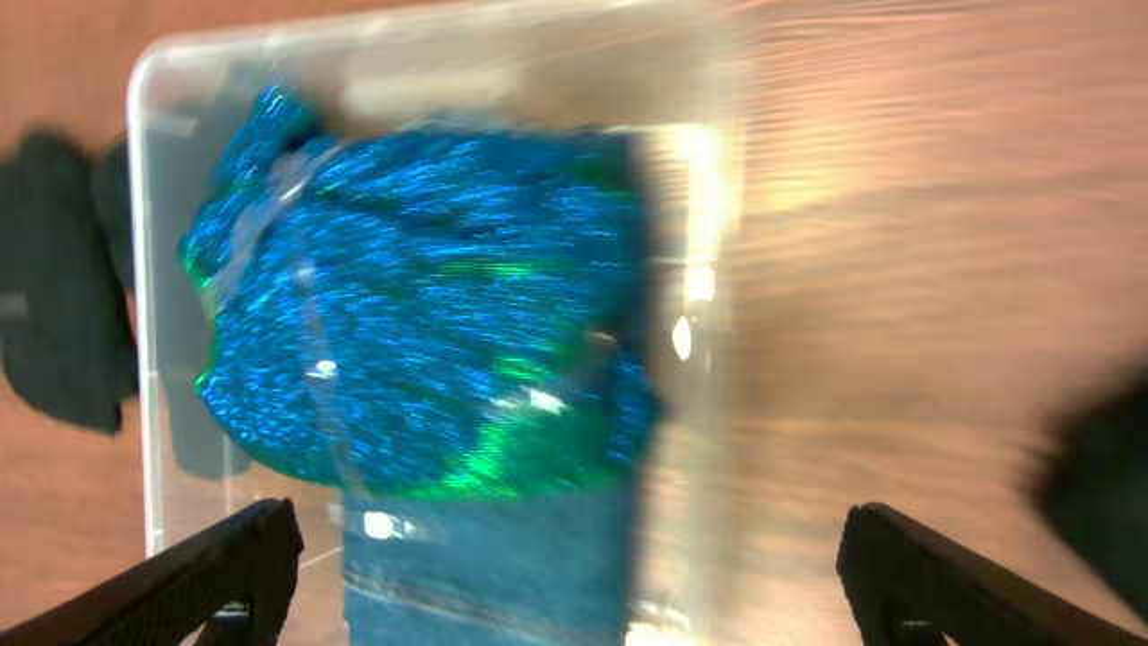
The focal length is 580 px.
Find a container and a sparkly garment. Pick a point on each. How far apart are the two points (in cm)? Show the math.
Container: at (623, 65), depth ≈ 30.5 cm
Sparkly garment: at (417, 259), depth ≈ 21.5 cm
Offset across the image ≈ 14.0 cm
Depth offset = 30.5 - 21.5 = 9.0 cm
Distance = sqrt(offset across the image^2 + depth offset^2) = sqrt(14.0^2 + 9.0^2) = 16.6 cm
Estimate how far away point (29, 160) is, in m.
0.459
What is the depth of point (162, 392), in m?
0.285
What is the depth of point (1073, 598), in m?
0.279
